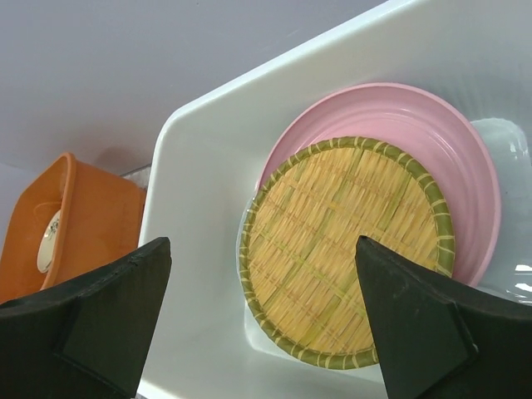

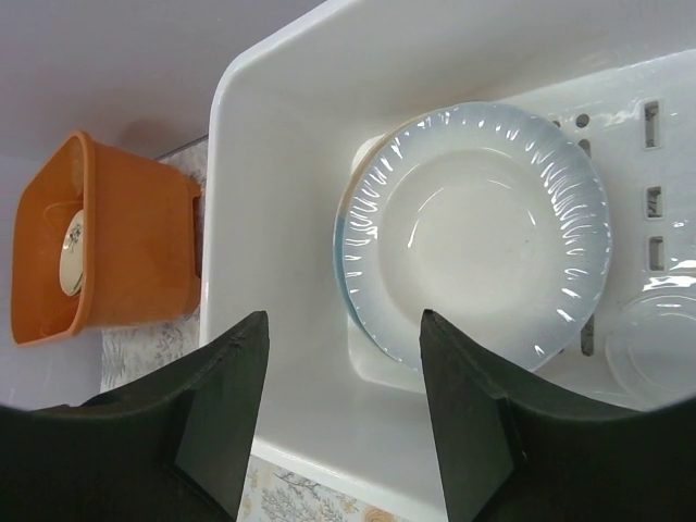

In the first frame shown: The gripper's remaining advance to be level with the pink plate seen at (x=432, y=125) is 103 mm.
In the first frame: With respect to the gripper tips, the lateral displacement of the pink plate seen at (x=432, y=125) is 115 mm right.
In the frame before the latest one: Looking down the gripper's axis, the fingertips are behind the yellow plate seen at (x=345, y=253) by 53 mm.
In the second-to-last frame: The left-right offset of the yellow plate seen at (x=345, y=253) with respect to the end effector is 63 mm right.
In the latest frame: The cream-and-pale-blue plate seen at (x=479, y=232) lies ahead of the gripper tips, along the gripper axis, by 133 mm.
